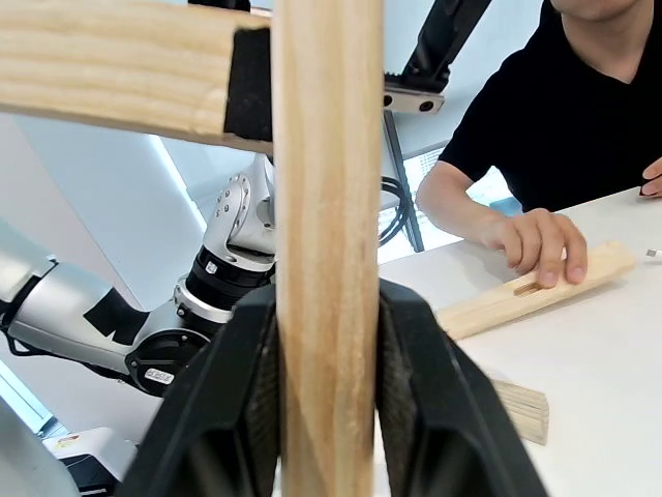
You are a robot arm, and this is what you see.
the spot at pixel x=313, y=16 depth estimate	6.6 centimeters
depth difference (the spot at pixel x=604, y=429 farther than the spot at pixel x=100, y=44)	15.6 centimeters
closer: the spot at pixel x=510, y=244 or the spot at pixel x=649, y=343	the spot at pixel x=649, y=343
closer to viewer the spot at pixel x=524, y=461 vs the spot at pixel x=559, y=387	the spot at pixel x=524, y=461
